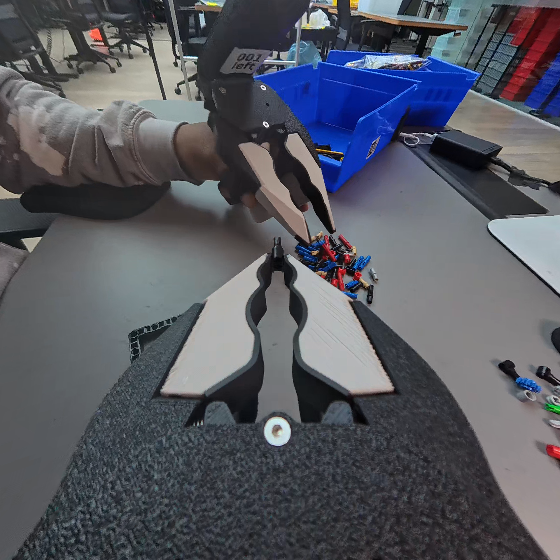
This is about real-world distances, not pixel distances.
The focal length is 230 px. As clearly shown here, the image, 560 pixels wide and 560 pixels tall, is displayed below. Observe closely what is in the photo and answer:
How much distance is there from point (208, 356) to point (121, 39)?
5905mm

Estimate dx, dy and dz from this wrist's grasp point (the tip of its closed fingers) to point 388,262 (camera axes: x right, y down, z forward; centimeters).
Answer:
(12.6, -0.6, 12.0)

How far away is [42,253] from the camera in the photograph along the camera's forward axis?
0.825 feet

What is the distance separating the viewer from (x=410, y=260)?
10.87 inches

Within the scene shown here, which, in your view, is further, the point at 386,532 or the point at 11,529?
the point at 11,529

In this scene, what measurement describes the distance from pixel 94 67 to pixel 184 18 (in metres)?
2.201

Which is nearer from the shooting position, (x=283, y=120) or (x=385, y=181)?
(x=283, y=120)

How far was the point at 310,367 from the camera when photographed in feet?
0.230

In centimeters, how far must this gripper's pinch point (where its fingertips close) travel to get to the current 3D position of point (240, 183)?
11.2

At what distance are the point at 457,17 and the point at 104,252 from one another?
6.716 m

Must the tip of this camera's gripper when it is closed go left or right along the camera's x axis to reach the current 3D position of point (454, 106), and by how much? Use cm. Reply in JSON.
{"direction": "right", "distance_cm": 40.8}

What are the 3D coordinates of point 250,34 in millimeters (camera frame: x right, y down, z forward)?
(-21, -174, 166)

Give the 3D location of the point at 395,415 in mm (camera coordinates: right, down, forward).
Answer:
(29, 34, 58)

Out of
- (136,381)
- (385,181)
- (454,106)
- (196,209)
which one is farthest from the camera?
(454,106)

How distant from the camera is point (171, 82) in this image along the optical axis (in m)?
3.133

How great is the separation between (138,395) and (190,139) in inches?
10.49

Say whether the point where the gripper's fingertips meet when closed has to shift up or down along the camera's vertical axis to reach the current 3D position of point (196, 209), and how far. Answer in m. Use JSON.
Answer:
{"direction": "up", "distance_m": 0.081}

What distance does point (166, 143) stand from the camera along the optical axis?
0.256 meters

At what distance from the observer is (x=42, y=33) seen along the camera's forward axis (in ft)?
11.089

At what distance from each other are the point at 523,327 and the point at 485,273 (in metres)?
0.068

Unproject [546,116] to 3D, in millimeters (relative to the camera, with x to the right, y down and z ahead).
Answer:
(3602, -2214, 3176)

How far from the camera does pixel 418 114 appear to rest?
0.552 metres

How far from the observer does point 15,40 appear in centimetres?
213.6

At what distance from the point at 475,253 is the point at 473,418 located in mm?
204

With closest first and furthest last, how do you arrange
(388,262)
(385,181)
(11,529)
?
(11,529) → (388,262) → (385,181)

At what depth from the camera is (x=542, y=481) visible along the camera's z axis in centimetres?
15.2
